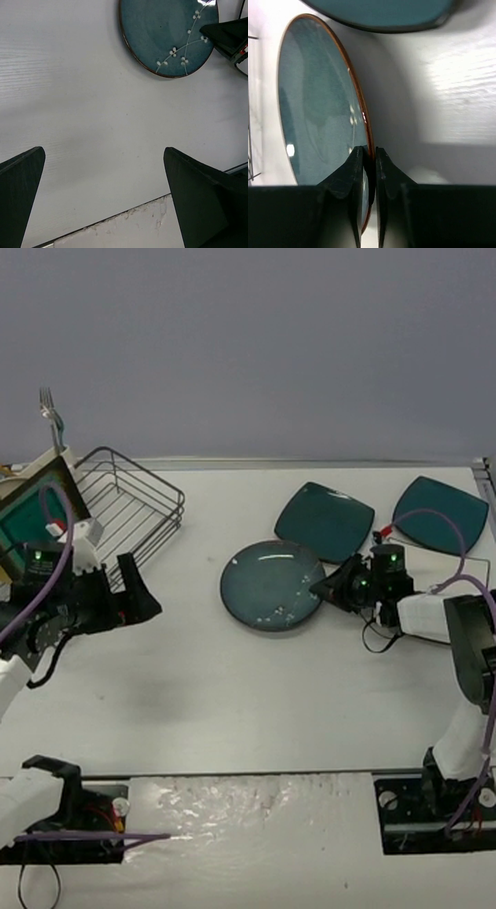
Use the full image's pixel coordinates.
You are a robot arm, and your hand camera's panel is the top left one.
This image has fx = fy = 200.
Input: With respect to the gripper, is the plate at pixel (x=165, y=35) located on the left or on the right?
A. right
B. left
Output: A.
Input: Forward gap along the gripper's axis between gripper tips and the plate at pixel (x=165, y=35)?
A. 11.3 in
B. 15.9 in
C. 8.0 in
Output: A.
